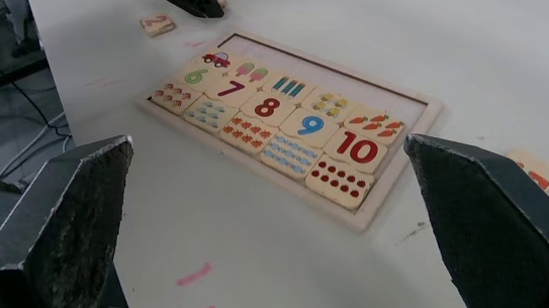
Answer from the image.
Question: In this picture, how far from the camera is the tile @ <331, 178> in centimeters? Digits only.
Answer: 24.2

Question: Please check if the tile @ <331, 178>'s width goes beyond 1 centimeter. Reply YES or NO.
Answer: YES

